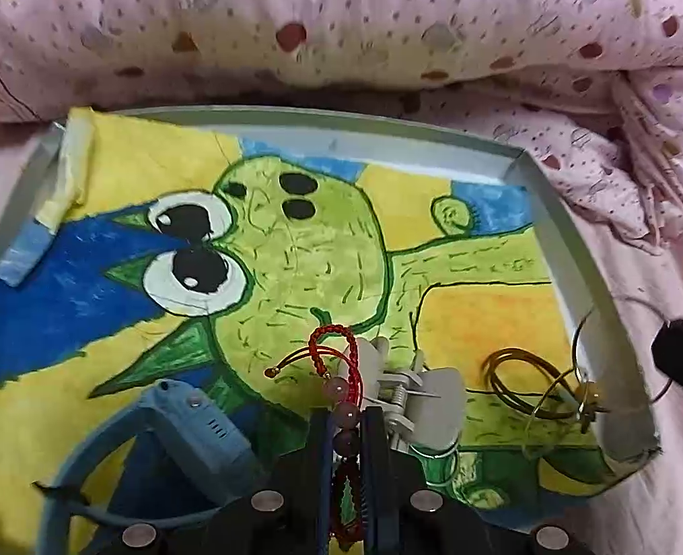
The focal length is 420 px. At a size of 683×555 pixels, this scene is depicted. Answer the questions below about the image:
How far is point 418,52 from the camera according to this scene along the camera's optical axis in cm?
21.6

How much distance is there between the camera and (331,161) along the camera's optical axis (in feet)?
0.915

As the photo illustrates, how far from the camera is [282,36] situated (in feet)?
0.658

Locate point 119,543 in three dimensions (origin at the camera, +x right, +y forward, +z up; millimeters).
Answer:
(-42, 58, -49)

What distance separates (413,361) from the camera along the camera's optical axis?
8.01 inches

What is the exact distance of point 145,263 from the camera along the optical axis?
8.08 inches

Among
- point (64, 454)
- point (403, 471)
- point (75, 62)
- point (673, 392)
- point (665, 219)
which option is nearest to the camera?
point (403, 471)

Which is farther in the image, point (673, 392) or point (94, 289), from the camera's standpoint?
point (673, 392)

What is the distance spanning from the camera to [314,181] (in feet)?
0.875

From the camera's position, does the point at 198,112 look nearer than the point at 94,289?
No

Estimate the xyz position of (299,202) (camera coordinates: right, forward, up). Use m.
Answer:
(-0.026, 0.254, 0.047)

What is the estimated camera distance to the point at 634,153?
315 millimetres

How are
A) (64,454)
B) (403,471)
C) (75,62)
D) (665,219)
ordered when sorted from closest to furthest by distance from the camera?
(403,471)
(64,454)
(75,62)
(665,219)

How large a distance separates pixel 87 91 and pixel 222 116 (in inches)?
3.90

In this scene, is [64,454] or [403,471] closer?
[403,471]

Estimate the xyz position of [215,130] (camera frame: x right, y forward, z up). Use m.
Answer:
(-0.082, 0.251, 0.098)

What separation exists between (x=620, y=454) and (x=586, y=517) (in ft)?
0.138

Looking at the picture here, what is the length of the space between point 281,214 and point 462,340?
12.8cm

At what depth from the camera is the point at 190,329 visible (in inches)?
7.49

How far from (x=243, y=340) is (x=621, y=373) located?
224mm

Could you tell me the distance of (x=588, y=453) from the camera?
0.189 m

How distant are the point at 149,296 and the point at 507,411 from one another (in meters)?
0.197

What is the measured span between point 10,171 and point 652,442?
0.459 metres
